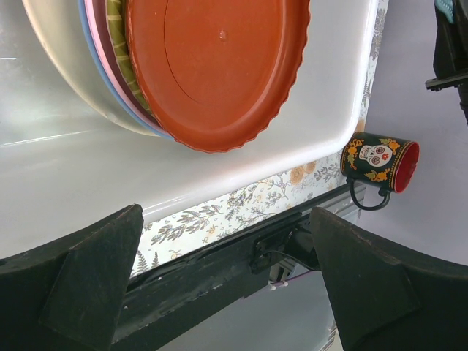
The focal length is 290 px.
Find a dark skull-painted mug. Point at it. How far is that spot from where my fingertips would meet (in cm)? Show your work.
Where the fingertips would meet: pixel (225, 212), depth: about 14.9 cm
Dark skull-painted mug: pixel (381, 161), depth: about 53.0 cm
Forward = object depth - fingertip depth = 53.0 - 14.9 = 38.1 cm
Right of the fingertips: about 28.6 cm
Down from the fingertips: about -5.0 cm
Total distance = sqrt(forward^2 + right^2 + down^2) = sqrt(38.1^2 + 28.6^2 + (-5.0)^2) = 47.9 cm
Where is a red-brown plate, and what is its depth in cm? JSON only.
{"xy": [216, 62], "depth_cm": 22.0}
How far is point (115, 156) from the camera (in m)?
0.232
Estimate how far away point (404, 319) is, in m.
0.070
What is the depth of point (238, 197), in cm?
42.3
